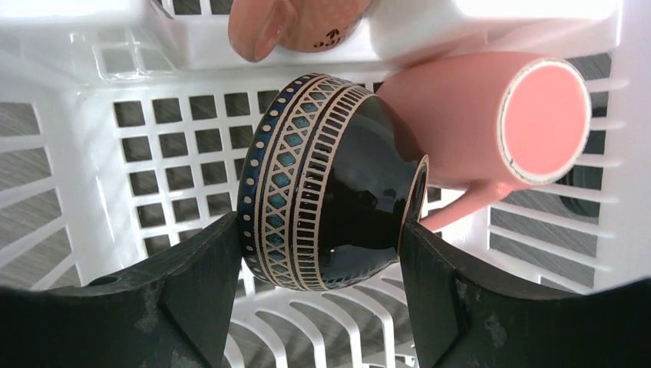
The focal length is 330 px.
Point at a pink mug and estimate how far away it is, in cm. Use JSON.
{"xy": [494, 106], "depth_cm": 14.1}
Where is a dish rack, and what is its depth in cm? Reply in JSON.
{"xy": [130, 116], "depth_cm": 18.7}
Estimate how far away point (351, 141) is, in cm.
12.5
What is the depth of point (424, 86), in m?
0.18
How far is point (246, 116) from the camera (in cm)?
20.6
